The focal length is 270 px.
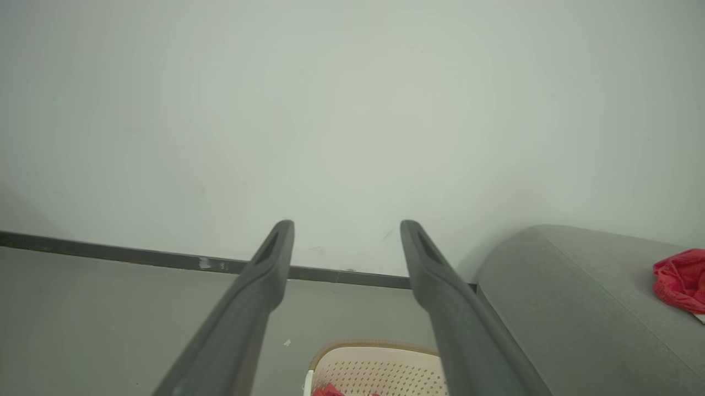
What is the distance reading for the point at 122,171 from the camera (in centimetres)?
54.2

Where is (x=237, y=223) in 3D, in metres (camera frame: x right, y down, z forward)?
(-0.267, 0.078, 0.632)

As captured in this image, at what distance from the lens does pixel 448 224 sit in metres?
0.70

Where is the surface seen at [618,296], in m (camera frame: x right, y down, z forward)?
(0.463, 0.185, 0.446)

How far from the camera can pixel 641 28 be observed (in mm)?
507

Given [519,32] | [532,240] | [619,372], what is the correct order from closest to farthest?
[619,372]
[519,32]
[532,240]

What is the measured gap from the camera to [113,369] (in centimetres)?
43.7

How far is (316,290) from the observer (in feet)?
2.34

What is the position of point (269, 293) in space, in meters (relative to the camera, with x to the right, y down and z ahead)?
(-0.024, 0.031, 0.081)

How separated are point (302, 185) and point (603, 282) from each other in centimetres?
61.1

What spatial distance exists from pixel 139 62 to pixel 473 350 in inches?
24.08

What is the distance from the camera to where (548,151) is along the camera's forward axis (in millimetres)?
619

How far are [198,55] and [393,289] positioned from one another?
73.0 centimetres

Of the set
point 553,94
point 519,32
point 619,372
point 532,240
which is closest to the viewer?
point 619,372

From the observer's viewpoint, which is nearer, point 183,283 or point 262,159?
point 262,159

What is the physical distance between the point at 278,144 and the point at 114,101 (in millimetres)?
302

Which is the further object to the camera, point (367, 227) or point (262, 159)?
point (367, 227)

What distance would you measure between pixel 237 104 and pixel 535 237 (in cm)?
70.1

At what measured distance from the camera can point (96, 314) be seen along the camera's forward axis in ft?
1.66

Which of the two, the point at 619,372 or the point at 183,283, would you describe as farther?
the point at 183,283

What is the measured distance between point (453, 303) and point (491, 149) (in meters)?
0.62

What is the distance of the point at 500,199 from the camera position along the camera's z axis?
2.216 ft

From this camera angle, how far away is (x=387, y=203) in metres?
0.65
